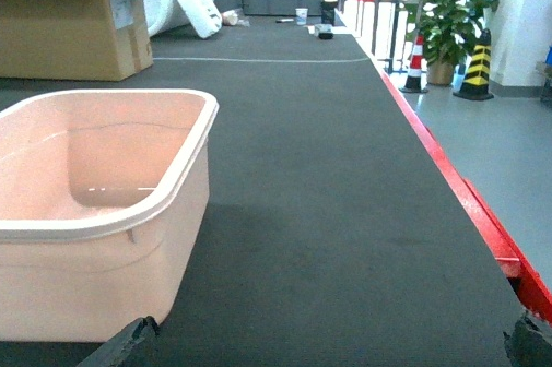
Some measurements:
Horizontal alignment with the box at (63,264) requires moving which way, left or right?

It's left for the box at (63,264).

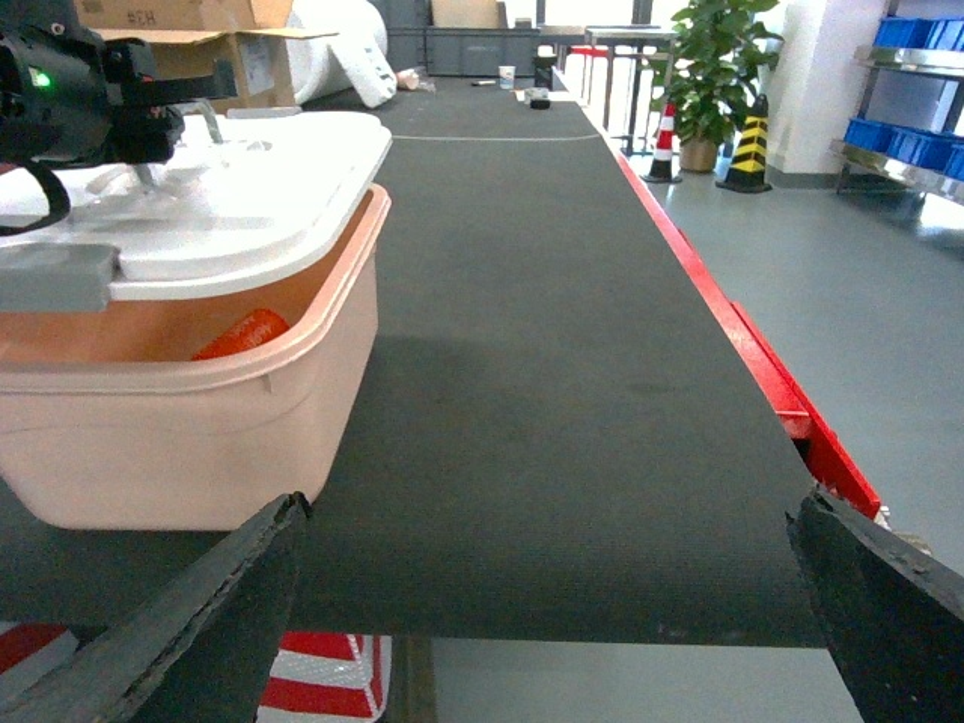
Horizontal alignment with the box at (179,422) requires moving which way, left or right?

It's left for the box at (179,422).

